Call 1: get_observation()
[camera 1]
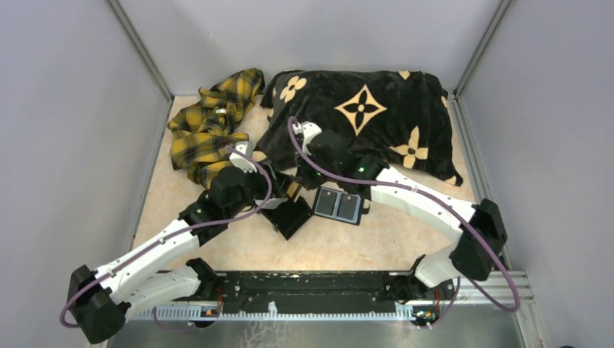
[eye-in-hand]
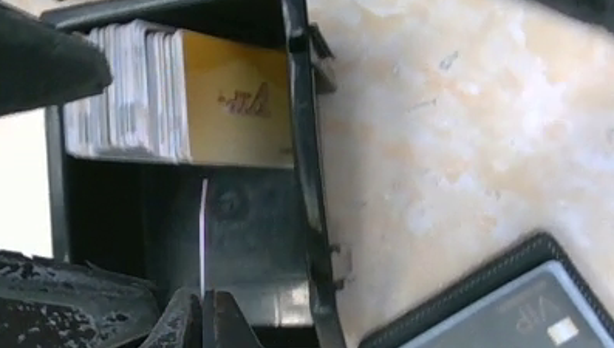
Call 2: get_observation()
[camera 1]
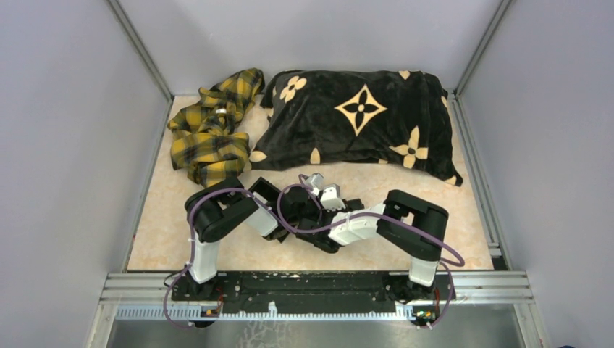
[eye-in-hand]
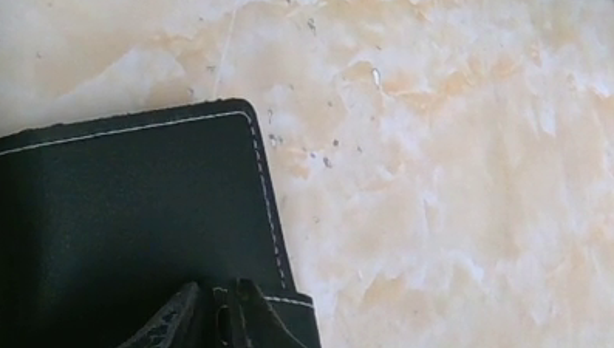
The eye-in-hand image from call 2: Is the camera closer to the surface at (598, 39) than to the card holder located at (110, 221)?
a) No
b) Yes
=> a) No
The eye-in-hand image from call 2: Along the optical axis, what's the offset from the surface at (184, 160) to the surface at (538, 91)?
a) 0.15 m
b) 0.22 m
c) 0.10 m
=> a) 0.15 m
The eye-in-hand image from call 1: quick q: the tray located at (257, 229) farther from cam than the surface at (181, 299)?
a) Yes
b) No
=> a) Yes
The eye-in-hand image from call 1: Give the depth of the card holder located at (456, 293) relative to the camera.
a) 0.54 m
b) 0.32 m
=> b) 0.32 m
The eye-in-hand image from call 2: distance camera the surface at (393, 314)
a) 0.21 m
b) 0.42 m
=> a) 0.21 m
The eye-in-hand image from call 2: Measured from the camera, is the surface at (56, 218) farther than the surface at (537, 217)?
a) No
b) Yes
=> a) No
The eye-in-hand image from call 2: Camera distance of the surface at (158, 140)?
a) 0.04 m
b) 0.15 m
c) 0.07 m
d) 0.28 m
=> b) 0.15 m
